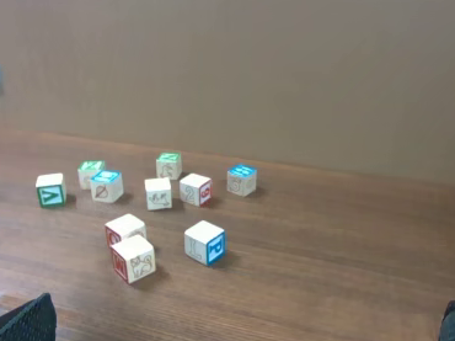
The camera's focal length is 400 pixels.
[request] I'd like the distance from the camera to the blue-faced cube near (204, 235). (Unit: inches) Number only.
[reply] 15.7
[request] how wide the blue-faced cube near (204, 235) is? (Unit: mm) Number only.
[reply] 45
